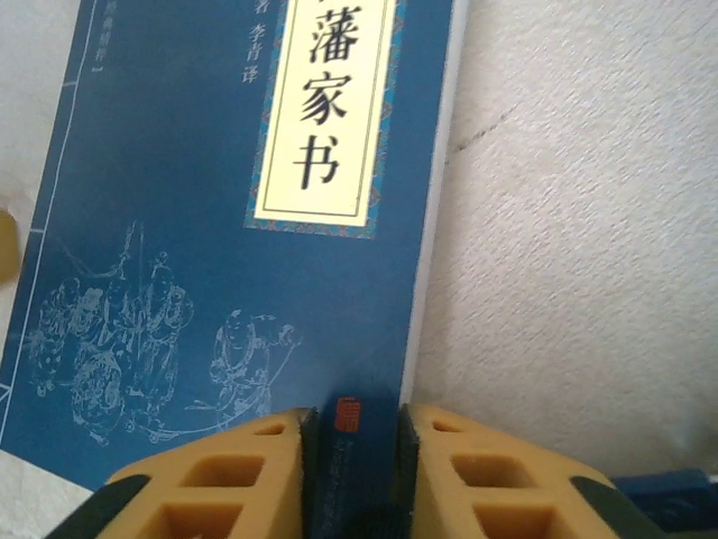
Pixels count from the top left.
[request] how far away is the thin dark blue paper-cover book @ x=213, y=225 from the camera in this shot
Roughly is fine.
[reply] 4 inches
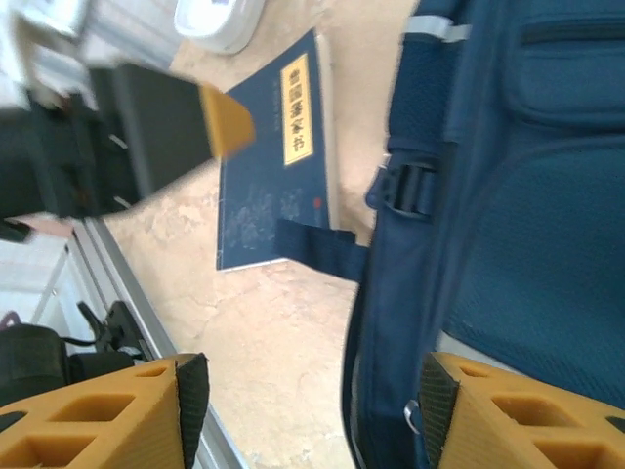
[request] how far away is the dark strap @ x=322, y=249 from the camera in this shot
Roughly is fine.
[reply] 10 inches
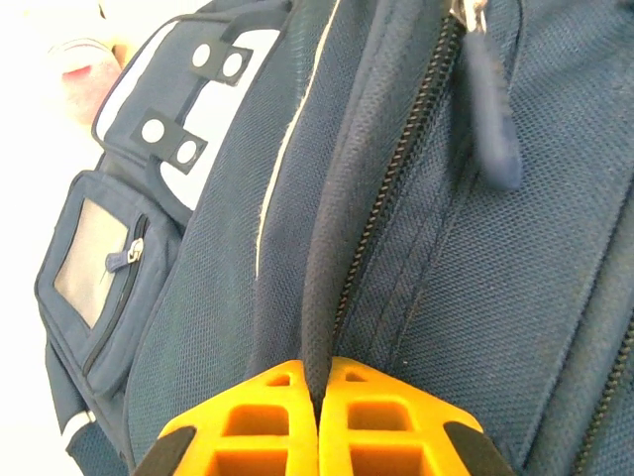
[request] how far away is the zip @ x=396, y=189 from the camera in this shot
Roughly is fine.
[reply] 4 inches
